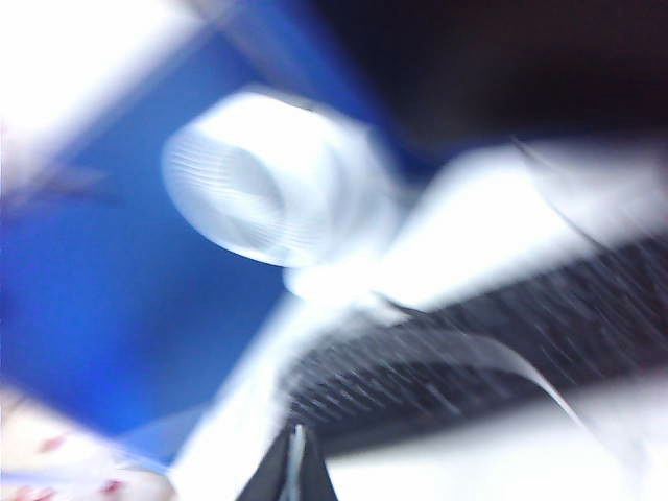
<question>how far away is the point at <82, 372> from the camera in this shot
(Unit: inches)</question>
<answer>Roughly 25.7 in.</answer>
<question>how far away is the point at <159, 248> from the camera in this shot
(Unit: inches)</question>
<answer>Roughly 27.1 in.</answer>
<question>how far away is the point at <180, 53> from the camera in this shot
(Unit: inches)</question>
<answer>Roughly 26.7 in.</answer>
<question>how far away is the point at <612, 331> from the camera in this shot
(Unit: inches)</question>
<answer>Roughly 12.5 in.</answer>
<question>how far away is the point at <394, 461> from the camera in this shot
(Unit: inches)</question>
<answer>Roughly 16.1 in.</answer>
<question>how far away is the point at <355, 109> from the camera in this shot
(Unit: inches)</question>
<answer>Roughly 26.4 in.</answer>
